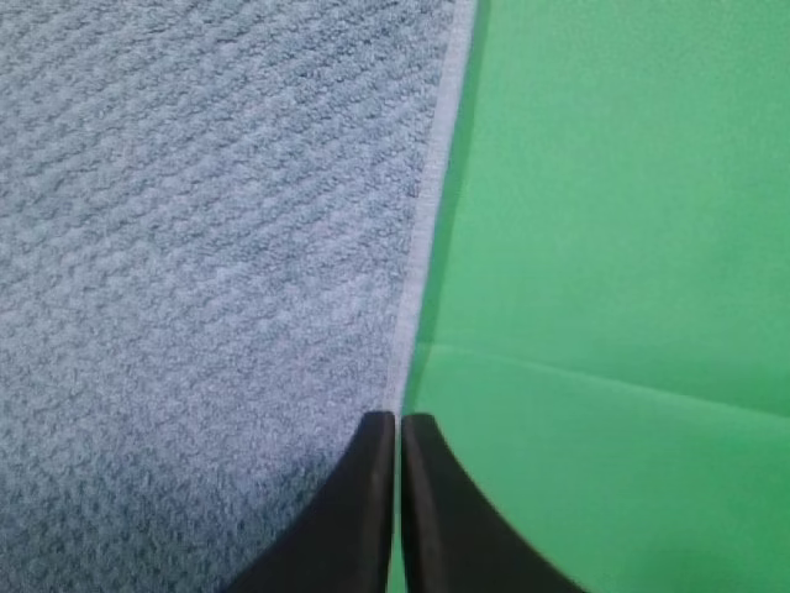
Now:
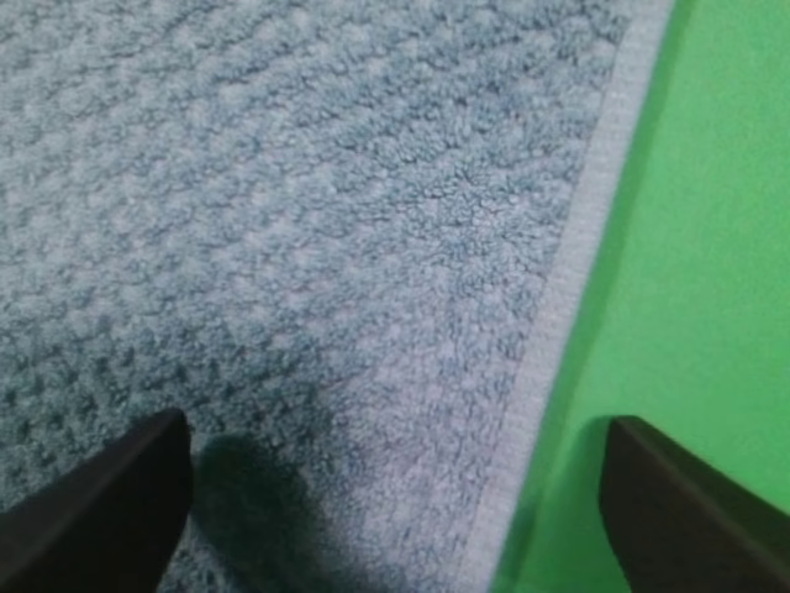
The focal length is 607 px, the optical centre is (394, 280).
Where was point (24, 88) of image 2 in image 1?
[92, 55]
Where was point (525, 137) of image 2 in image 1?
[406, 59]
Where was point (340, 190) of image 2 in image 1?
[299, 101]
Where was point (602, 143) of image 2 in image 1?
[451, 59]
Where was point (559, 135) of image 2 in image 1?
[426, 56]
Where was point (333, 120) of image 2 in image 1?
[291, 58]
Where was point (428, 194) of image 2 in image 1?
[353, 98]
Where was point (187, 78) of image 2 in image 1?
[198, 41]
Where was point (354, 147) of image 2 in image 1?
[305, 74]
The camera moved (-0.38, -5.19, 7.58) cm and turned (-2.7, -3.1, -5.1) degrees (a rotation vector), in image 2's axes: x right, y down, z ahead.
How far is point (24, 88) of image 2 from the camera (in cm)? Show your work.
In image 1: (92, 55)
Lens distortion: small
Without the rotation = (92, 55) rotated by (2.7, 3.1, 5.1) degrees = (149, 3)
Shift in x = 149 − 24 = 125 px
Pixels from centre = 149 − 394 = -245 px
Depth = (focal length × move right − pixels from centre × move ahead) ÷ shift = (607 × (-0.38) − (-245) × 7.58) ÷ 125 = (-230.66 − (-1857.1)) ÷ 125 = 1626.44 ÷ 125 = 13.0 cm
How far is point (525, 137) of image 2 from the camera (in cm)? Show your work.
In image 1: (406, 59)
Lens distortion: small
Without the rotation = (406, 59) rotated by (2.7, 3.1, 5.1) degrees = (461, 29)
Shift in y = 29 − 137 = -108 px
Pixels from centre = 29 − 280 = -251 px
Depth = (focal length × move down − pixels from centre × move ahead) ÷ shift = (607 × (-5.19) − (-251) × 7.58) ÷ (-108) = (-3150.33 − (-1902.58)) ÷ (-108) = -1247.75 ÷ (-108) = 11.6 cm
